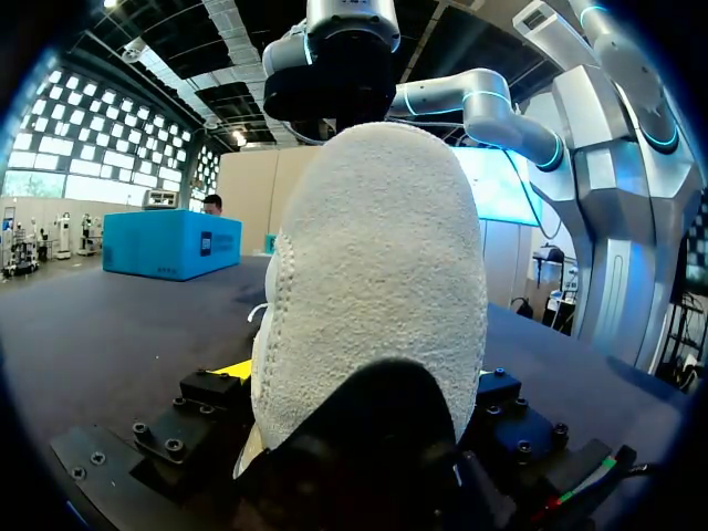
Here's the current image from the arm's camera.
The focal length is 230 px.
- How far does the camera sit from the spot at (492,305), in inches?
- I'd estimate 16.6 inches.
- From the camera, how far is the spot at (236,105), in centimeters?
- Somewhere near 423.2 centimeters.
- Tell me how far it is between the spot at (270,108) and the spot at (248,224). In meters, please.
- approx 2.433 meters
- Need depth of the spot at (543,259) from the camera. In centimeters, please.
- Depth: 208.7 centimeters.
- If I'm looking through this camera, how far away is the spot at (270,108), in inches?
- The camera is 6.3 inches from the spot at (270,108).
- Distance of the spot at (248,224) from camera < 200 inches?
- Yep
